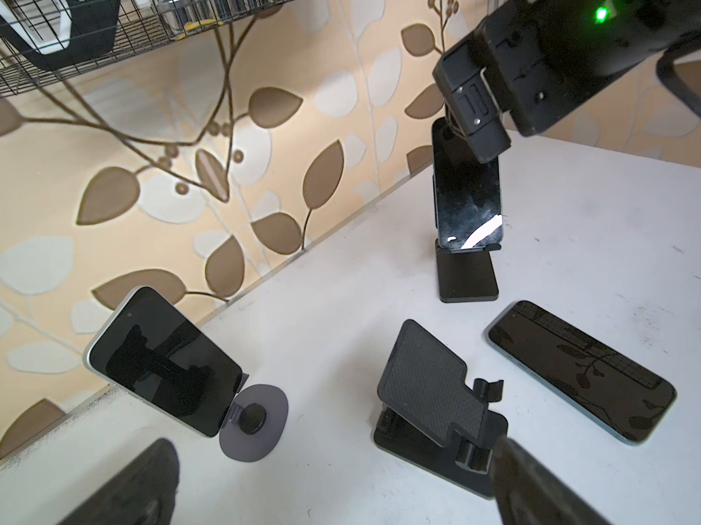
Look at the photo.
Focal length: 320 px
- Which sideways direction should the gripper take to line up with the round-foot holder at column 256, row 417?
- left
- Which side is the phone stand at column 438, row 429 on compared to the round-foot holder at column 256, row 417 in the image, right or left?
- right
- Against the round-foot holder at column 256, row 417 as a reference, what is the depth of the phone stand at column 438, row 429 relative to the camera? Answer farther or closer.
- closer
